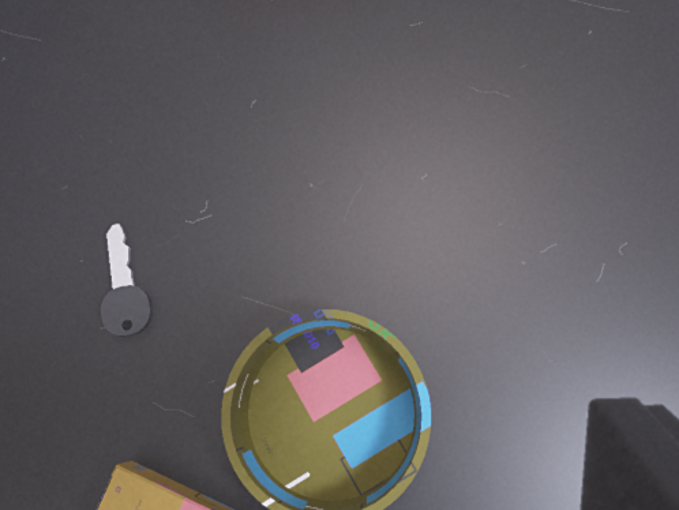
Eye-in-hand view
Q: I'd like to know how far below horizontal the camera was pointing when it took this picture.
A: 78 deg.
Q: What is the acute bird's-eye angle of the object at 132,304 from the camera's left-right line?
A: 79 deg.
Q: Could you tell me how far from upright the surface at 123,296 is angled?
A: 90 deg.
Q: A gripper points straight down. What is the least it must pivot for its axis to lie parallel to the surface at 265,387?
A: 90 deg.
